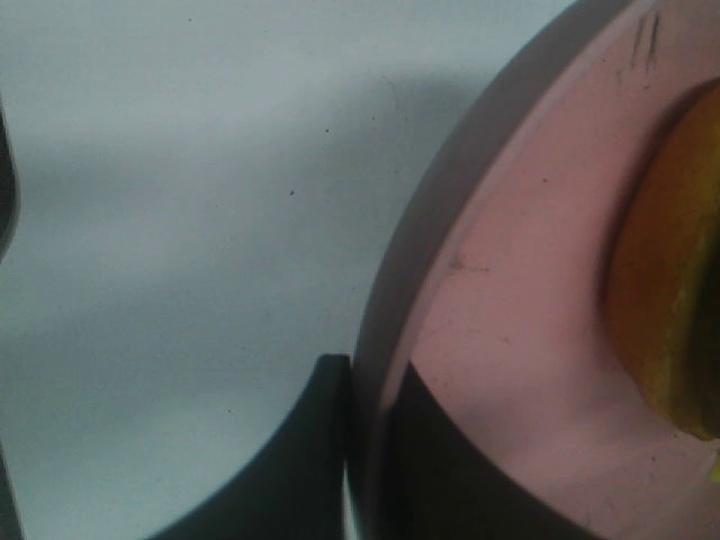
Q1. What's the distance to the spot at pixel (308,480) from the camera position?
A1. 71 mm

Q2. Say the depth of the spot at pixel (582,122).
A2. 109 mm

Q3. What is the depth value of the spot at pixel (167,235)?
A3. 239 mm

Q4. Which is closer: the spot at pixel (456,23), the spot at pixel (565,464)?
A4. the spot at pixel (565,464)

Q5. is the camera less than 200 mm away from the spot at pixel (485,343)
A5. yes

Q6. Can you estimate how far the spot at pixel (582,122) is from the spot at pixel (485,343)?
A6. 49 mm

Q7. how far away is the spot at pixel (568,178) from the camera in this shot
A7. 114 mm

